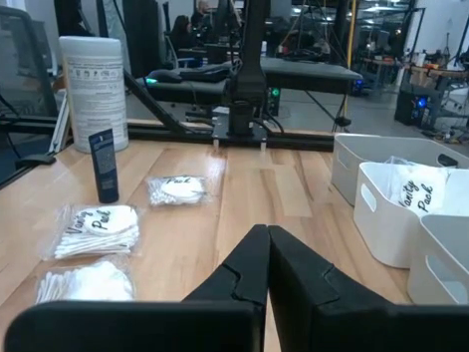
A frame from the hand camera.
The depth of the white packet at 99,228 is 35.8 cm.
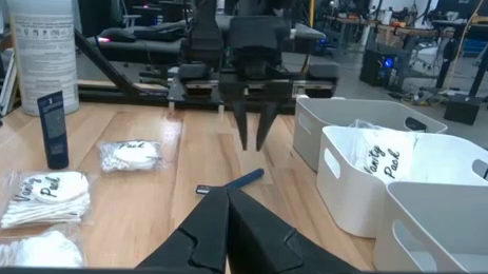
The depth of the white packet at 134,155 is 47.1 cm.
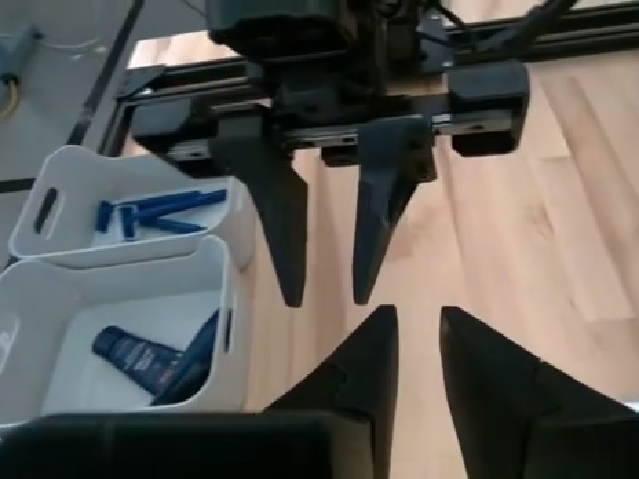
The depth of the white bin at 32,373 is 37.4 cm.
